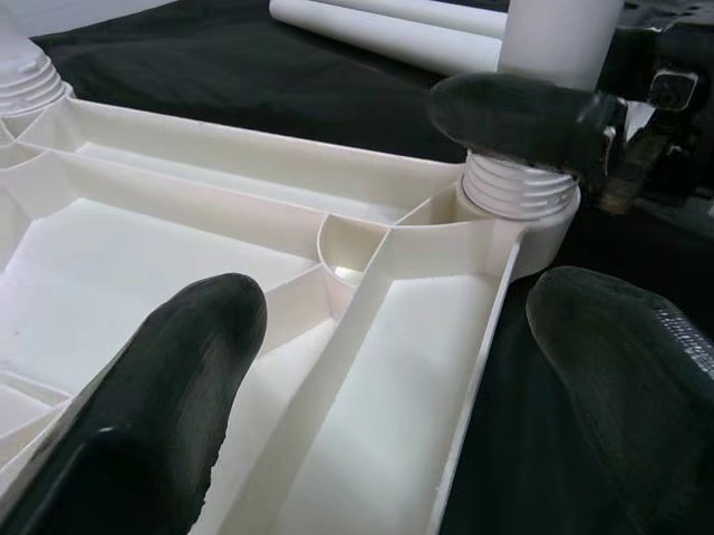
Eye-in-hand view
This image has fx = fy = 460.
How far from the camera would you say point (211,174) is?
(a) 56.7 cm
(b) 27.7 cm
b
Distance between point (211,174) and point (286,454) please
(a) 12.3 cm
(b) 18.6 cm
b
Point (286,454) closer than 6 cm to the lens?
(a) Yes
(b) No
b
